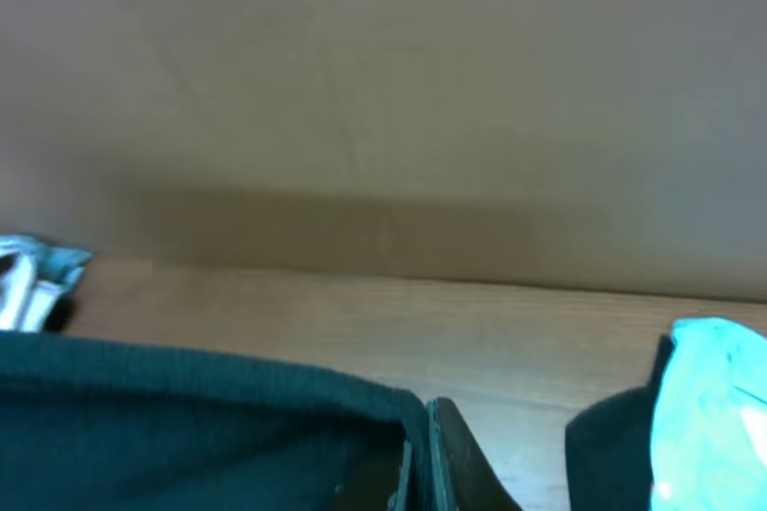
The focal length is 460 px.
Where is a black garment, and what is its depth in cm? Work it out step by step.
Location: (610, 432)
Edge pixels: (576, 417), (649, 428)
Size in pixels = √((649 - 576)² + (428 - 417)²) = 74 px
True size ≈ 8.0 cm
Distance = focal length × true size / size in pixels = 460 × 8.0 / 74 = 49.7 cm
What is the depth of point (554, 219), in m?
0.527
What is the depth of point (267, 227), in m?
0.629
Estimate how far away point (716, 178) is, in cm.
43.6
